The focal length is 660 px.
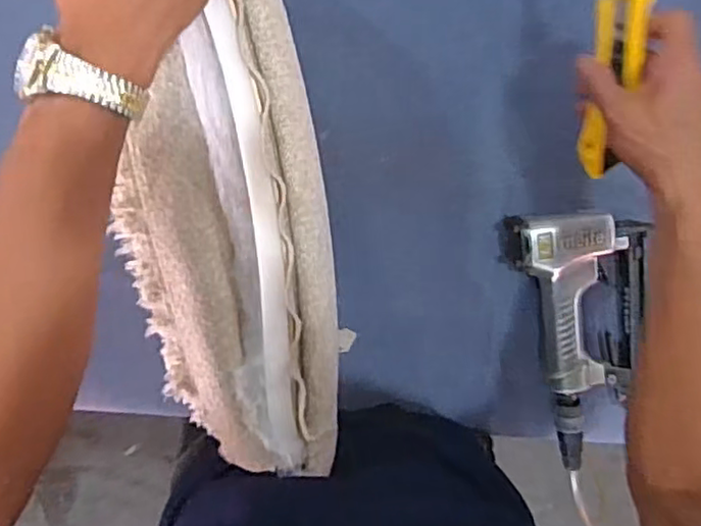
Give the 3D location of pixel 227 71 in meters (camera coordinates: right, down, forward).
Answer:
(-0.074, -0.117, 0.400)

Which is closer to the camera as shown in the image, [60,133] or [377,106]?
[60,133]

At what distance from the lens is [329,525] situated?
14.30 inches

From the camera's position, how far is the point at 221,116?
40.8cm

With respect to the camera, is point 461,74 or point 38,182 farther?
point 461,74

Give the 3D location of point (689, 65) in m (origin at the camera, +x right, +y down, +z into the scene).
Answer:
(0.230, -0.134, 0.429)

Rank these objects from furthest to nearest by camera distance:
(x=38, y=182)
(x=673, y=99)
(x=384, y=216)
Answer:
(x=384, y=216) → (x=673, y=99) → (x=38, y=182)

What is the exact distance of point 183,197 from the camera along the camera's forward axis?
42.0 centimetres

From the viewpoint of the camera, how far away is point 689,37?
0.43 m

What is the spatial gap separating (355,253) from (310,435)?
24.8 cm

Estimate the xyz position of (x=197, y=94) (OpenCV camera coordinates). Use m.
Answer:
(-0.093, -0.104, 0.406)

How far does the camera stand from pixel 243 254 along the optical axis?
16.77 inches

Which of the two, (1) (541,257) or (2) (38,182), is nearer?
(2) (38,182)

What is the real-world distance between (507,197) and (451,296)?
0.366ft

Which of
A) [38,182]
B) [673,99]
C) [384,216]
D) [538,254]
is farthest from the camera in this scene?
[384,216]

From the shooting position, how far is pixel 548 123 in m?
0.59

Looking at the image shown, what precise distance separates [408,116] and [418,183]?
65 millimetres

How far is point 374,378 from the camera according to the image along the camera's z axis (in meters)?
0.68

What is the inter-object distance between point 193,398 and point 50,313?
0.446 ft

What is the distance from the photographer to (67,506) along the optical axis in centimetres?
156.2

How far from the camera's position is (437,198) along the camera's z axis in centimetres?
62.9

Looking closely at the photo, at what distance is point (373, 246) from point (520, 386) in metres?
0.20

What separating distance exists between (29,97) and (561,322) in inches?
18.52
